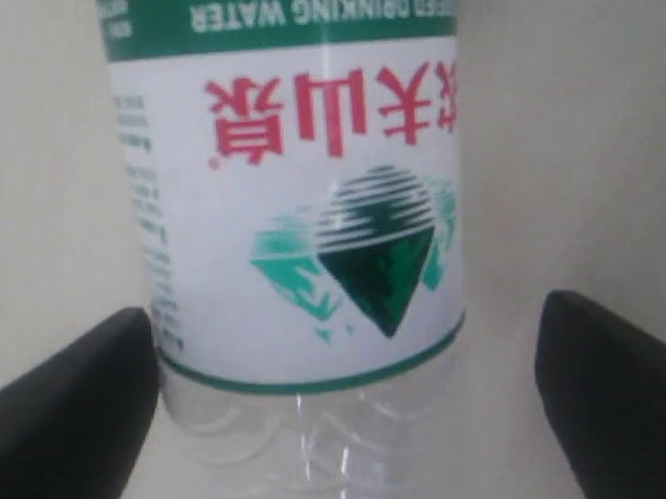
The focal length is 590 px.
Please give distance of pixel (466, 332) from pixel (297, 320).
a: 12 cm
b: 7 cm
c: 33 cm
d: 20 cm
b
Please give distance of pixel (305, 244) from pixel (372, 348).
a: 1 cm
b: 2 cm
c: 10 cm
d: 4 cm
b
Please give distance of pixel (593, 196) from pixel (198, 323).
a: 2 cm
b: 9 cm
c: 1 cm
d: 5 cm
b
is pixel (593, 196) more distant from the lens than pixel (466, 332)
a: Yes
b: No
b
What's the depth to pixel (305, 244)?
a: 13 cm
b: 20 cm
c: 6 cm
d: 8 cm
d
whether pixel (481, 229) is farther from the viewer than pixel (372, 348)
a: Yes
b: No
a
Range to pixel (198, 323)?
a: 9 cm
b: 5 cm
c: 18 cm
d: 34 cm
a
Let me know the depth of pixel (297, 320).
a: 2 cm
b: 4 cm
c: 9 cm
c
